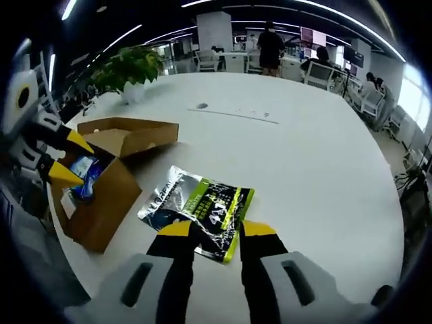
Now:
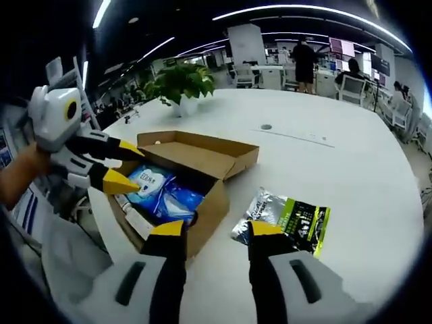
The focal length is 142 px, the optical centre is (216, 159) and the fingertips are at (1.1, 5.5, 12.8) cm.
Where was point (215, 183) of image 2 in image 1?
[112, 161]
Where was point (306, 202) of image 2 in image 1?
[226, 183]
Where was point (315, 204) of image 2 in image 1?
[237, 185]
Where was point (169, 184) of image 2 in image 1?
[93, 167]
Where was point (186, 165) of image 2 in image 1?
[98, 146]
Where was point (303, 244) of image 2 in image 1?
[215, 232]
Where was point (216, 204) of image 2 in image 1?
[118, 183]
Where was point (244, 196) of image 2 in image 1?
[157, 176]
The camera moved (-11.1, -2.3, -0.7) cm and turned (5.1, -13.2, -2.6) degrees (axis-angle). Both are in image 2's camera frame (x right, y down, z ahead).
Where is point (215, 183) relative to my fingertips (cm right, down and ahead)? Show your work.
In image 1: (112, 161)
Lens distortion: too large to triangulate
Depth by eye ~ 20.5 cm
Right of the camera = (x - centre x) * depth / focal length = (215 - 216) * 20.5 / 142 = -0.1 cm
Down from the camera = (y - centre y) * depth / focal length = (183 - 159) * 20.5 / 142 = 3.5 cm
Offset = (right, down, depth) - fingertips = (-0.1, 3.5, 20.5) - (1.1, 5.5, 12.8) = (-1.2, -2.0, 7.7) cm
Would the fingertips close on that exact spot? no
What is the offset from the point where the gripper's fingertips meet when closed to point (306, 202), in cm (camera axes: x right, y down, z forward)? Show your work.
In image 1: (226, 183)
Lens distortion: too large to triangulate
Depth by eye ~ 23.0 cm
Right of the camera ~ 17.8 cm
Down from the camera ~ 8.4 cm
Offset = (right, down, depth) - fingertips = (17.8, 8.4, 23.0) - (1.1, 5.5, 12.8) = (16.7, 2.9, 10.2) cm
Would the fingertips close on that exact spot? no
